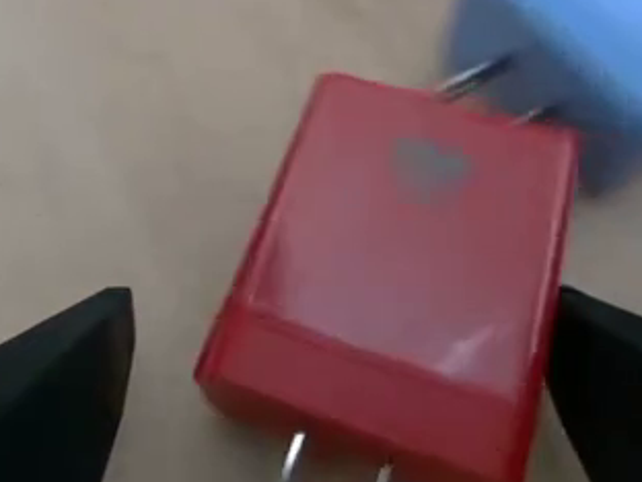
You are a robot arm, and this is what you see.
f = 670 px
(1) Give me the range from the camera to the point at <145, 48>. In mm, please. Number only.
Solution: 142
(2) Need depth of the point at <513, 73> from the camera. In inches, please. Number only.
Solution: 4.9
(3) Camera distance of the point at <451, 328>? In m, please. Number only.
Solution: 0.092
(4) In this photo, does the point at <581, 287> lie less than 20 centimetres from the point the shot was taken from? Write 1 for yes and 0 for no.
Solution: 1
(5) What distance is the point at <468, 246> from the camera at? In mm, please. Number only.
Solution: 97
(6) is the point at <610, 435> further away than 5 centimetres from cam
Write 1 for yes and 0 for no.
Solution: 1
